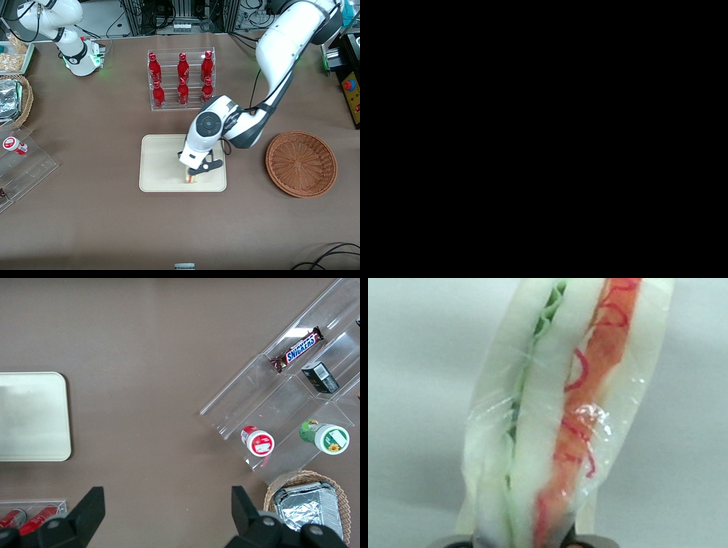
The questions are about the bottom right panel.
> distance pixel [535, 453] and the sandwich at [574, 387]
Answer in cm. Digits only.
1.9
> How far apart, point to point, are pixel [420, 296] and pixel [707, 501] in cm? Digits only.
19.5
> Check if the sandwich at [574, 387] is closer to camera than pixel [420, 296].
yes
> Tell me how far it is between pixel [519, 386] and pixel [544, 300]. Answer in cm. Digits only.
2.5
